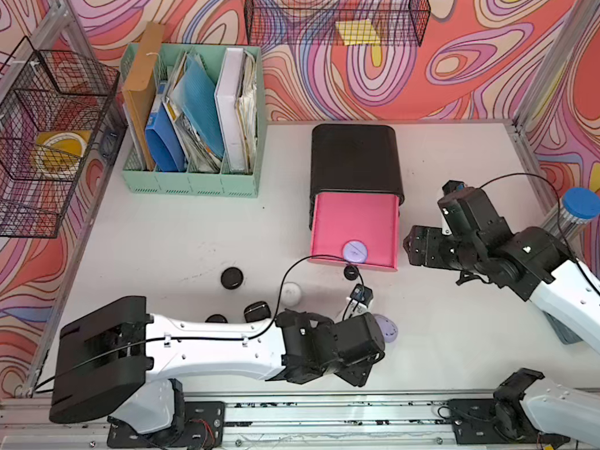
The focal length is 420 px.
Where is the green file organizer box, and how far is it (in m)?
(207, 139), 0.999 m
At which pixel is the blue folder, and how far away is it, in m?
(166, 148), 0.951 m
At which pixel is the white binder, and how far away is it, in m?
(233, 152), 1.047 m
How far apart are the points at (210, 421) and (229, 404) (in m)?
0.054
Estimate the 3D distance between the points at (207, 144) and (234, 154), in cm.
7.2
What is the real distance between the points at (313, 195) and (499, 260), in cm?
41.5
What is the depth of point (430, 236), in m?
0.688
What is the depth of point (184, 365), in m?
0.450
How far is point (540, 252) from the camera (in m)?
0.520
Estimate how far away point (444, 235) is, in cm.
69.3
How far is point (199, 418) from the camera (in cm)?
74.8
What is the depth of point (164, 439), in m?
0.640
